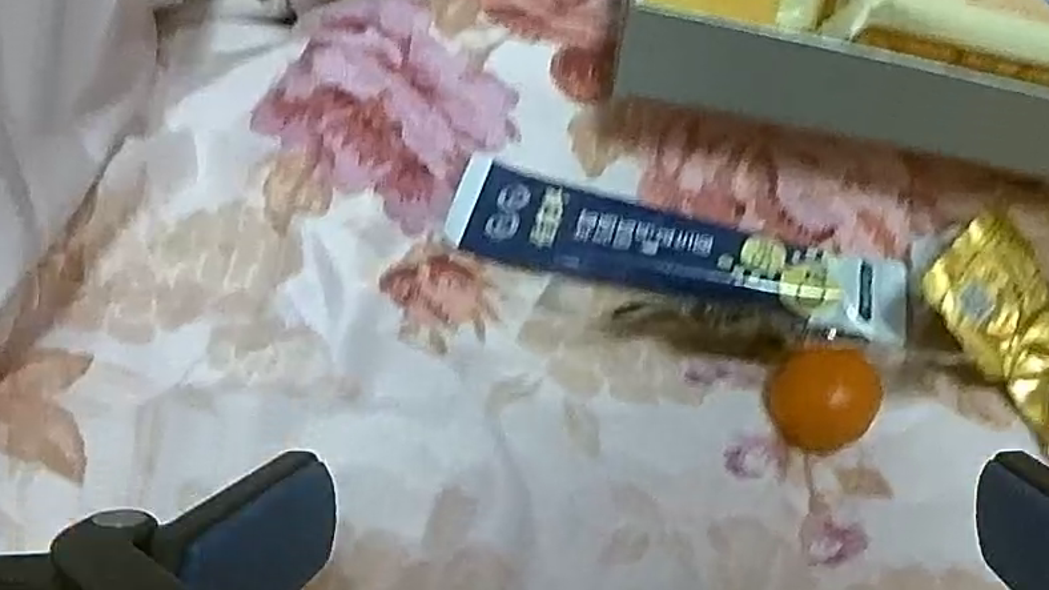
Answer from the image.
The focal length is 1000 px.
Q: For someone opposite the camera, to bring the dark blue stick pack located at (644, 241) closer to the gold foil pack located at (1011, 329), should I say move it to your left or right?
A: left
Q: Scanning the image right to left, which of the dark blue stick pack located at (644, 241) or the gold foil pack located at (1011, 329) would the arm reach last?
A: the dark blue stick pack
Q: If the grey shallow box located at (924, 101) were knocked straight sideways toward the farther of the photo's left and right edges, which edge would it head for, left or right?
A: left
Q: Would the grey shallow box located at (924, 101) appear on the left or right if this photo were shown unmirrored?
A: right
